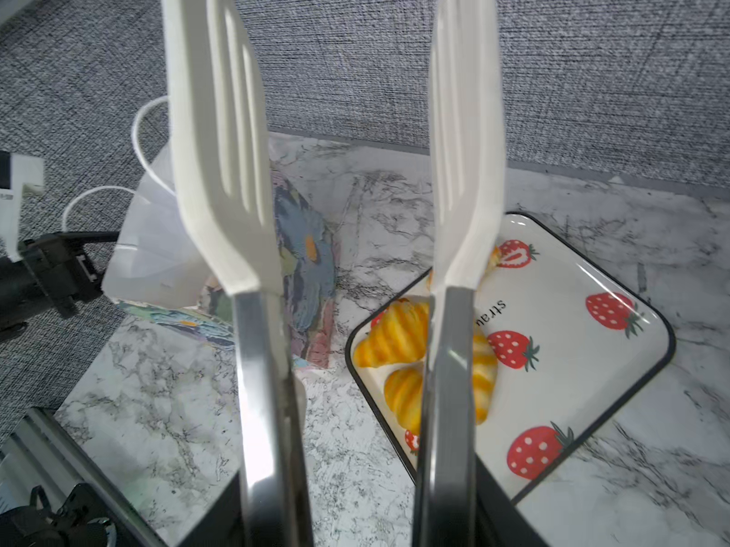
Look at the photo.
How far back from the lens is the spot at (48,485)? 50.6 centimetres
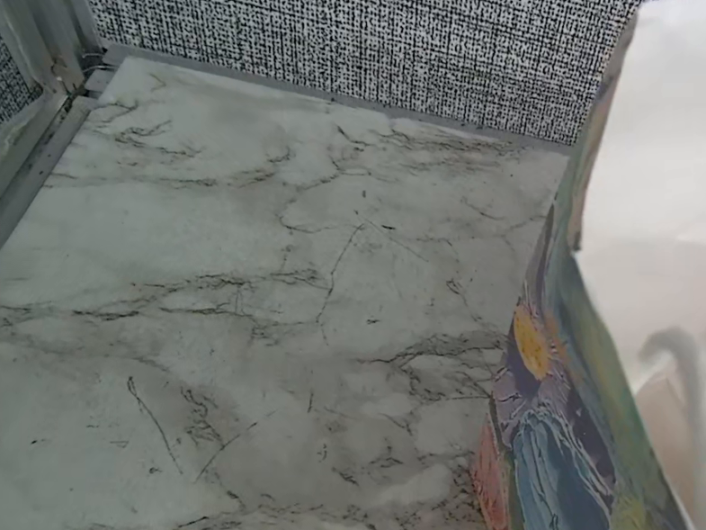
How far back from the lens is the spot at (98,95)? 50.2 centimetres
